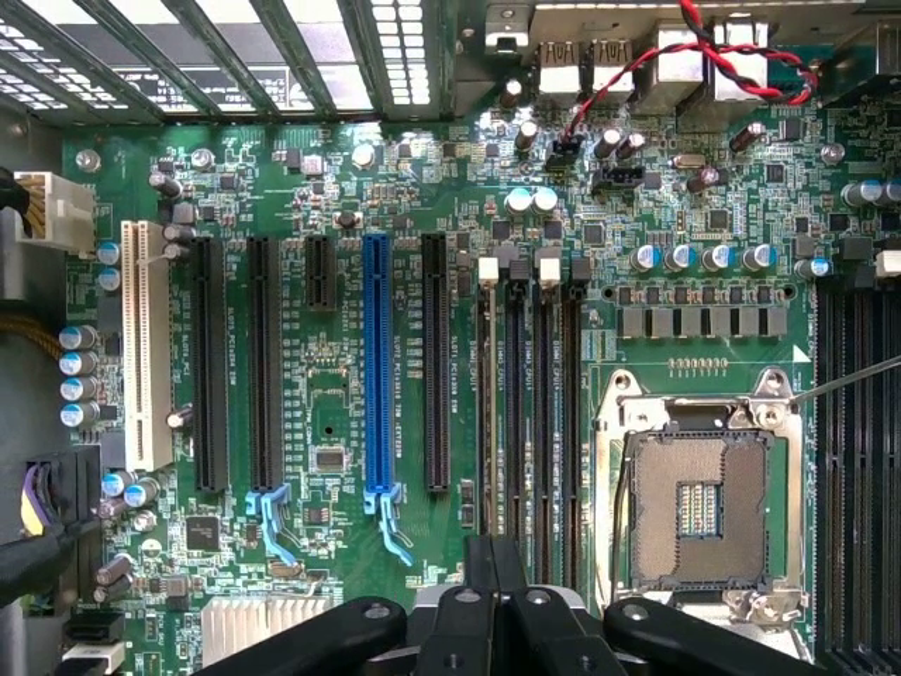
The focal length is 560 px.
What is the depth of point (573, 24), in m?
0.173
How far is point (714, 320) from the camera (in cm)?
19.7
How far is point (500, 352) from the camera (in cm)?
20.1
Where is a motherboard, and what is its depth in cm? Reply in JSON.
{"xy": [368, 344], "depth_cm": 19.5}
